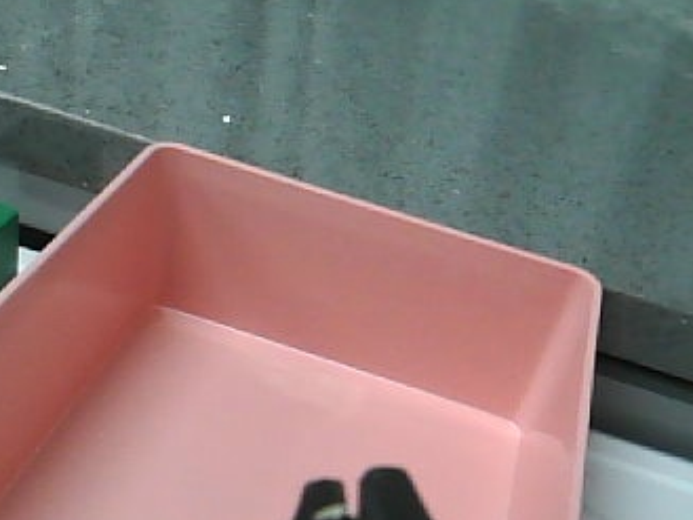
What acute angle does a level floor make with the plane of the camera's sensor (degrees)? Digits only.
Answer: 57
